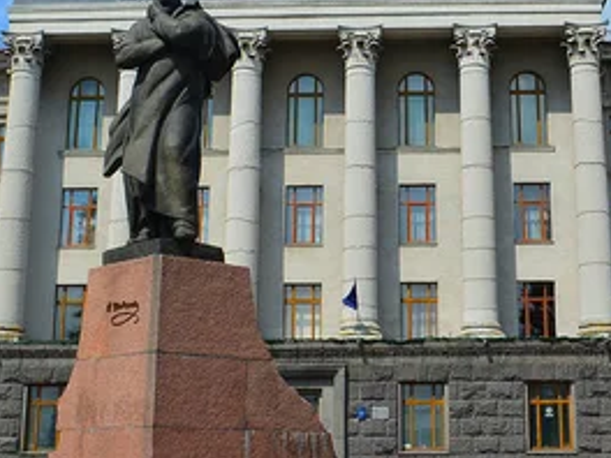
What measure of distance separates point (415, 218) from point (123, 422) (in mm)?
27177

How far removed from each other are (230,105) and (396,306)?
8.92 m

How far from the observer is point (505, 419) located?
34.7 m

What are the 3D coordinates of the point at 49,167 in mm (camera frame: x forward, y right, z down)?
(40280, -8828, -2139)

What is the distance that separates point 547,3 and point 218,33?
2628 cm

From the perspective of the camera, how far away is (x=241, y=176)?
37.5 m

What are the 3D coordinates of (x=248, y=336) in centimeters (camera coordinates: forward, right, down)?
(1265, -61, 116)

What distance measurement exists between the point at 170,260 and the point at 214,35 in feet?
9.27

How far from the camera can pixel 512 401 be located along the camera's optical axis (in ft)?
115

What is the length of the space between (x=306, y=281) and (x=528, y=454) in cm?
906

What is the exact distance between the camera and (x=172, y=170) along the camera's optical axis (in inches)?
518

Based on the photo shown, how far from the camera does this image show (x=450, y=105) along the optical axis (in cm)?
3924

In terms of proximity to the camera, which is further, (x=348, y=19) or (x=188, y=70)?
(x=348, y=19)

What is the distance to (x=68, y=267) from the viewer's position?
3946cm

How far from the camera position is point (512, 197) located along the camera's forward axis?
3832 cm

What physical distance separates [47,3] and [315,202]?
11.4 metres

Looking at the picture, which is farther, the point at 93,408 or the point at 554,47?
the point at 554,47

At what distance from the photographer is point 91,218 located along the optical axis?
39933 mm

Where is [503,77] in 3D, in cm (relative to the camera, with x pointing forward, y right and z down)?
(3932, 682, -522)

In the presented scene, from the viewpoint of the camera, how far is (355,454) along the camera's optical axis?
3482 cm

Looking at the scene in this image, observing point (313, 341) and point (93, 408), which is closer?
point (93, 408)
